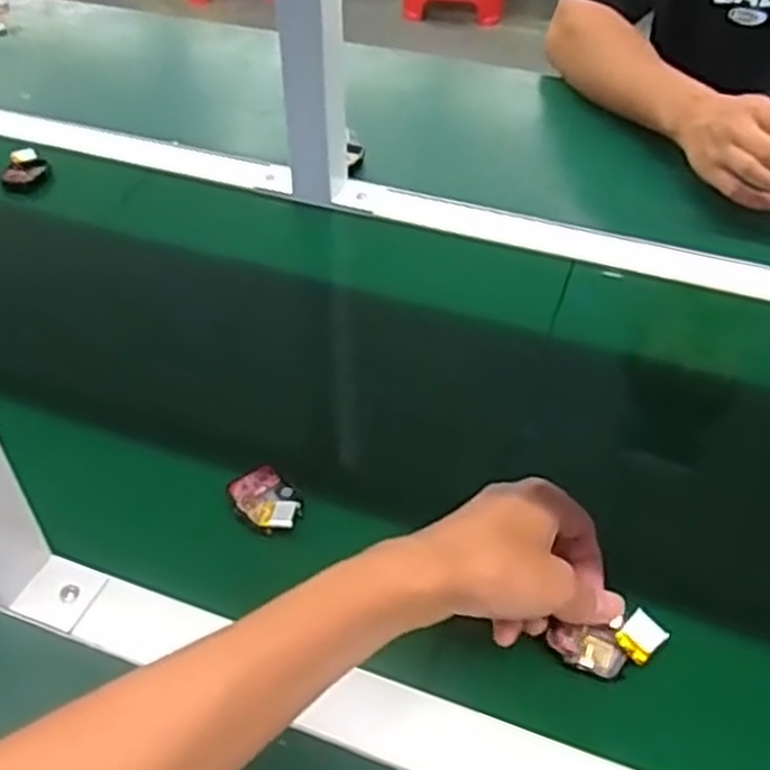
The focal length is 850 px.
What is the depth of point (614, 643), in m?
0.44
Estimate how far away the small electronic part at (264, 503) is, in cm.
52.0
